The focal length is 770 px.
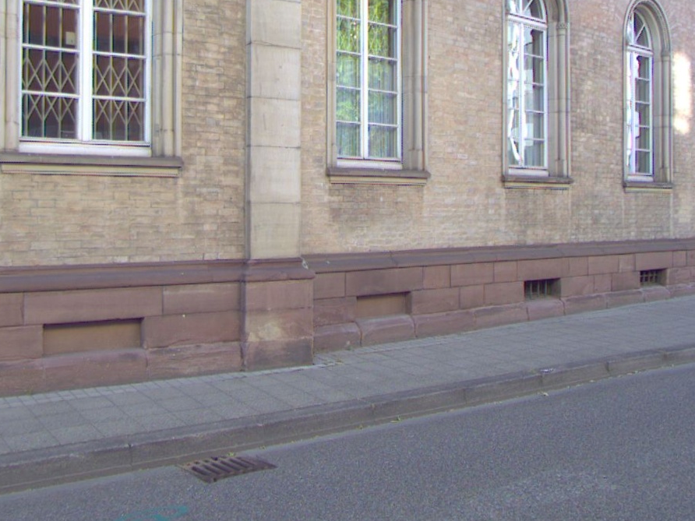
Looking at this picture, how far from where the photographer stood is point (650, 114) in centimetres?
1299

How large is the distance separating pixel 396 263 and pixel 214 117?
9.24 feet

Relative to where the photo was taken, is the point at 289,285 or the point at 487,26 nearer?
the point at 289,285

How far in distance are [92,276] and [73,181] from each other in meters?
0.76

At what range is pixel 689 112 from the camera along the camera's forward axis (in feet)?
44.9

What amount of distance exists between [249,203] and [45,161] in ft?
6.06

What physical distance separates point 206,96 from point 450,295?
3999 mm

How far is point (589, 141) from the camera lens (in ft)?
37.4

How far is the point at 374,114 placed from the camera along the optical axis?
8894 mm

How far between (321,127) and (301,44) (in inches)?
32.7

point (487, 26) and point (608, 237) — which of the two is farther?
point (608, 237)

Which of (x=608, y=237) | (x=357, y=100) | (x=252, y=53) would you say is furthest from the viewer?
(x=608, y=237)

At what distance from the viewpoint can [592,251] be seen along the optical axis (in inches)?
451

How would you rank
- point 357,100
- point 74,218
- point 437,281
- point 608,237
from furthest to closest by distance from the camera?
1. point 608,237
2. point 437,281
3. point 357,100
4. point 74,218

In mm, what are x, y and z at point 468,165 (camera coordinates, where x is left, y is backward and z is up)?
(-1452, -9557, 1124)

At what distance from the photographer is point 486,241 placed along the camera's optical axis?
974 centimetres

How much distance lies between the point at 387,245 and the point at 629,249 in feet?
17.3

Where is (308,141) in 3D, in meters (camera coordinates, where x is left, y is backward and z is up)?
(0.40, -7.70, 1.16)

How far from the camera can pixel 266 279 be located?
22.6ft

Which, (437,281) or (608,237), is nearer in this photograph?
(437,281)

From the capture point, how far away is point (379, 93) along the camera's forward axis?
8.85m

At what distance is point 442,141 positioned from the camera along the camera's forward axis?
359 inches

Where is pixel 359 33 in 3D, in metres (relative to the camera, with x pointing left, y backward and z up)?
(-0.13, -8.39, 2.42)
